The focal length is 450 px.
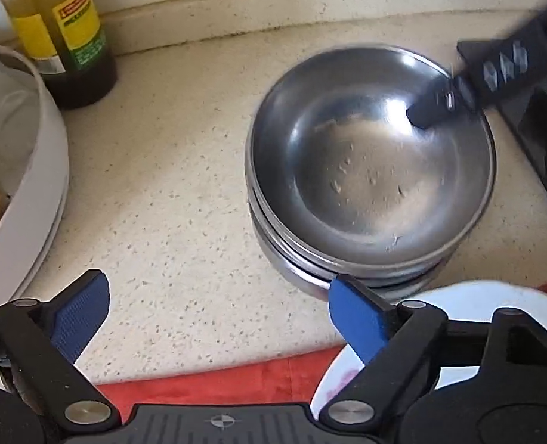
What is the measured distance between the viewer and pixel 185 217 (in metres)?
0.30

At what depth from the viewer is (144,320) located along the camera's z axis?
0.26m

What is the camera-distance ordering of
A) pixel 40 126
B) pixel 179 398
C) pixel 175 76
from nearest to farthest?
pixel 179 398, pixel 40 126, pixel 175 76

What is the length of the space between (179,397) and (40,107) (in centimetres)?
21.6

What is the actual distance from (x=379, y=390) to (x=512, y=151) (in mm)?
312

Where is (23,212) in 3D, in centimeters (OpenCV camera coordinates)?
(-15.4, -0.3, 24.7)

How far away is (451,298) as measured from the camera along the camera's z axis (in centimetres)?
20.7

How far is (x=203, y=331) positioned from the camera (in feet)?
0.85

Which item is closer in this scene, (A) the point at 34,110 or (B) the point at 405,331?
(B) the point at 405,331

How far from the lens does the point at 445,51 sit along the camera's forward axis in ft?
1.23

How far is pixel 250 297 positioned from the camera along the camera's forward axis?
0.883 feet

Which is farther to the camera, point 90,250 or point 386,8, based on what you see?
point 386,8

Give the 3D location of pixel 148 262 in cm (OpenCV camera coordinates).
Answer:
(-8.1, 2.7, 28.4)

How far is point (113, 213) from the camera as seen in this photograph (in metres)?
0.30

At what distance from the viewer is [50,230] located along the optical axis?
28.6cm

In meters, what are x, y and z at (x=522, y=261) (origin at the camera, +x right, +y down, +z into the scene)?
(0.168, 0.030, 0.268)

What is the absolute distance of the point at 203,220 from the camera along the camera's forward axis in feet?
0.98

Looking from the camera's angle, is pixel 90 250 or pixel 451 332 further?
pixel 90 250

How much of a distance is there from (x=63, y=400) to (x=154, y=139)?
0.975 feet

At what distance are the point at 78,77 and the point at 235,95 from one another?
134mm

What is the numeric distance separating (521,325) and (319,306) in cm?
18.1

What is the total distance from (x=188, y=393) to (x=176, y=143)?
0.620ft

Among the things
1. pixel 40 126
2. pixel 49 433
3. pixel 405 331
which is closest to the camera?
pixel 49 433
